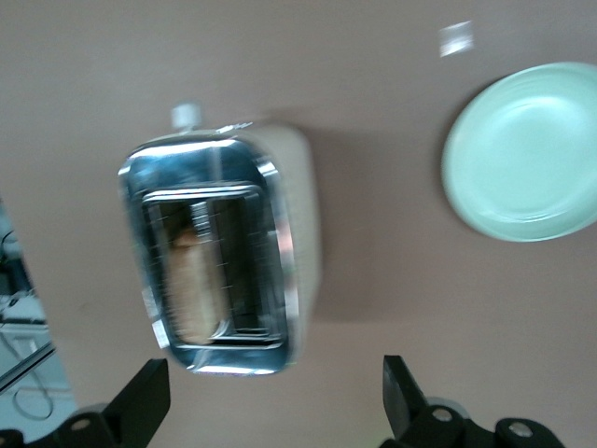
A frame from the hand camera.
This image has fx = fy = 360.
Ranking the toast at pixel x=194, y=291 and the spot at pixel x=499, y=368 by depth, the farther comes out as the spot at pixel x=499, y=368.
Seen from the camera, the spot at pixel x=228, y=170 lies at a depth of 30.3 cm.
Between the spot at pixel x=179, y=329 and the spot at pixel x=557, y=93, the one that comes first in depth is the spot at pixel x=179, y=329.
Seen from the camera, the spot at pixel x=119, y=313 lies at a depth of 61.0 cm.
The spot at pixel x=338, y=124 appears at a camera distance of 45.4 cm.
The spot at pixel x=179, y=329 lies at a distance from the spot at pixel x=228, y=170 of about 14.6 cm.
